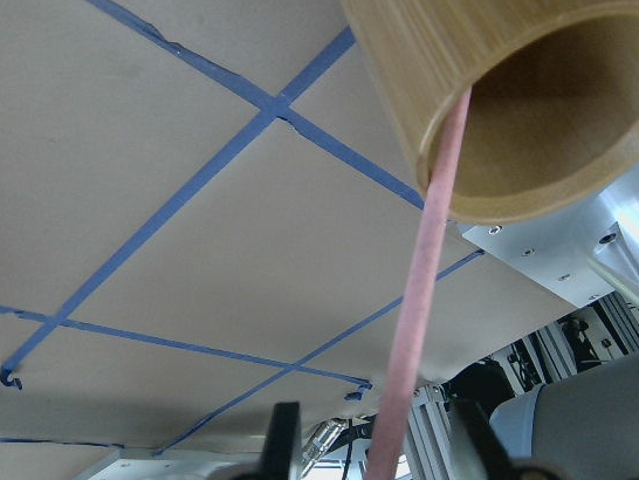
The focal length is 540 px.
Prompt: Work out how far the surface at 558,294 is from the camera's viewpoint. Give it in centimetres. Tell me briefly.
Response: Measured from the camera, the surface at 558,294 is 54.4cm away.

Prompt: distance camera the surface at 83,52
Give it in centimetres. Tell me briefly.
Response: The z-distance from the camera to the surface at 83,52 is 24.2cm.

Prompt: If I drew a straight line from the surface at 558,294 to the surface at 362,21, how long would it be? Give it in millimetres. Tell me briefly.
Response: The distance from the surface at 558,294 to the surface at 362,21 is 448mm.

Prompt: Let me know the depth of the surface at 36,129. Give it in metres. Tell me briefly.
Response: The range from the camera to the surface at 36,129 is 0.269m.

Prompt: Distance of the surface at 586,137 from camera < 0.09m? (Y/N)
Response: N

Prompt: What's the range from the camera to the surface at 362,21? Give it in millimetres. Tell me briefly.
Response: Along the camera's viewing axis, the surface at 362,21 is 181mm out.

